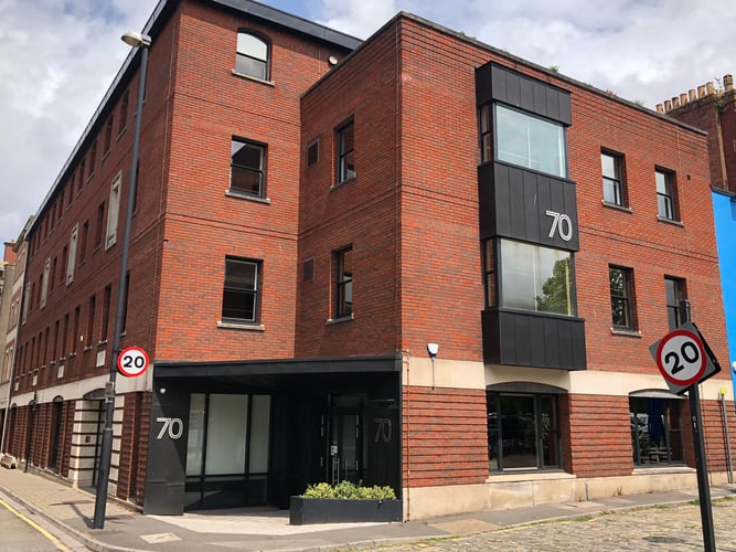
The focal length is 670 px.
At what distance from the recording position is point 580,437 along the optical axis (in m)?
16.2

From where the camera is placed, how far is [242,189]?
1860 cm

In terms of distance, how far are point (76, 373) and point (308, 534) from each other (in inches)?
616

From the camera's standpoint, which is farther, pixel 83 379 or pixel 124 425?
pixel 83 379

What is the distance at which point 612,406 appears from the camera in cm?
1705

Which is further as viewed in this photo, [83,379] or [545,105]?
[83,379]

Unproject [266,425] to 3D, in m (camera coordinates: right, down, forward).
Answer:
(-2.68, 3.95, 17.65)

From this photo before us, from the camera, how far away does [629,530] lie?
12.1 meters

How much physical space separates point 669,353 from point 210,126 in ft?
46.5

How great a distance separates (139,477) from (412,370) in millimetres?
6989

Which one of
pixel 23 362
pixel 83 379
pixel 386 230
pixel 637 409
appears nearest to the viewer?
pixel 386 230

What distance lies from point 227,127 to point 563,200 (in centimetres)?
919

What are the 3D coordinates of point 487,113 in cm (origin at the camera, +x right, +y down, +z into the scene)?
(292, -399, 1632)

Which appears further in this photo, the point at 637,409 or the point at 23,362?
the point at 23,362

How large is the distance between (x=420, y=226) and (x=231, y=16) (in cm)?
915

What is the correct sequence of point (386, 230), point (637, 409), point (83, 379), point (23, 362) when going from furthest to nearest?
point (23, 362), point (83, 379), point (637, 409), point (386, 230)

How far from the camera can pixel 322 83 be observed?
1876 cm

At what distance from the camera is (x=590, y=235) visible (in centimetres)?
1770

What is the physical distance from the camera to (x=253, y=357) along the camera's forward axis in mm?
17481

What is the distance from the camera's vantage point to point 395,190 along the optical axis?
1492 cm

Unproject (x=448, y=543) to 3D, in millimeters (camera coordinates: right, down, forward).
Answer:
(1355, 4498, 11199)

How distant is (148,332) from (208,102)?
21.1ft

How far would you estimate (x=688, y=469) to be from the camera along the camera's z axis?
18.2 metres
